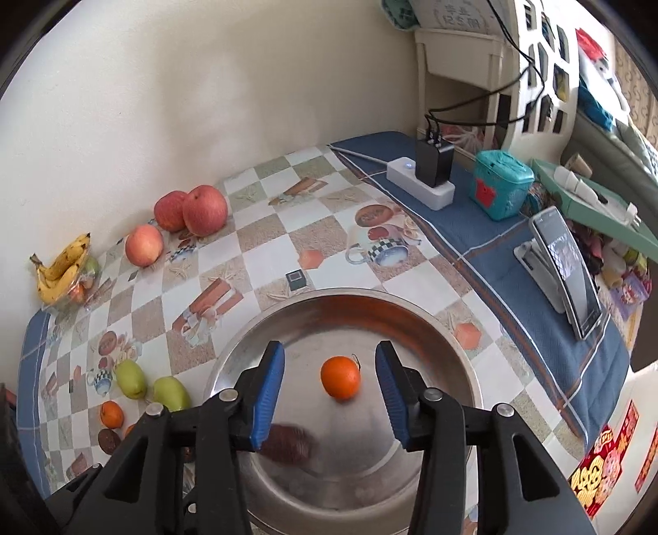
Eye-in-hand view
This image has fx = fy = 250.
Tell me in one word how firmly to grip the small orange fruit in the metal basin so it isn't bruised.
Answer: Gently
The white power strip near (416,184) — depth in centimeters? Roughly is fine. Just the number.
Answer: 34
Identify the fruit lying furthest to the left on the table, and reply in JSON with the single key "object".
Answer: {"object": "bananas"}
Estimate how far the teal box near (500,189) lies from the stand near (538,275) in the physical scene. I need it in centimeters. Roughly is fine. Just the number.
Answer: 13
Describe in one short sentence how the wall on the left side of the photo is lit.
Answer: The wall is softly lit, with gentle shading across its pale surface.
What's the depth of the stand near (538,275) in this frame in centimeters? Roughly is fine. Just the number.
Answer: 24
